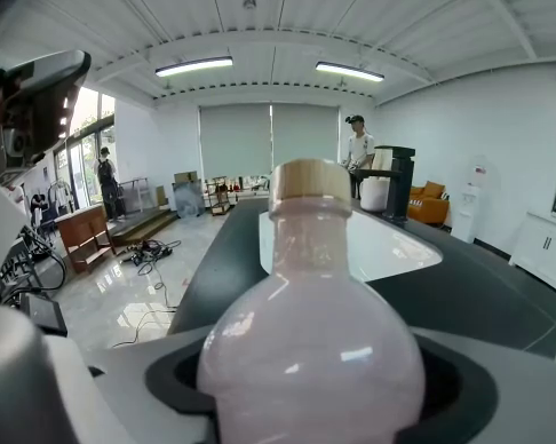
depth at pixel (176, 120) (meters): 3.7
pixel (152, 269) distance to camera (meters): 1.8
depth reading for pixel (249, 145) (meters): 4.0
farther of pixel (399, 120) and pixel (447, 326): pixel (399, 120)
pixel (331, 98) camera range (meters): 3.6
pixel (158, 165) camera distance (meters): 3.9
